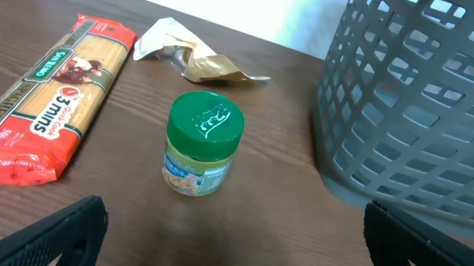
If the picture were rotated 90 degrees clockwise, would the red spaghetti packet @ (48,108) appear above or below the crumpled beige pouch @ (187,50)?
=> above
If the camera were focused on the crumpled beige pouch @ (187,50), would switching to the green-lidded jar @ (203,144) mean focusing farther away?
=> no
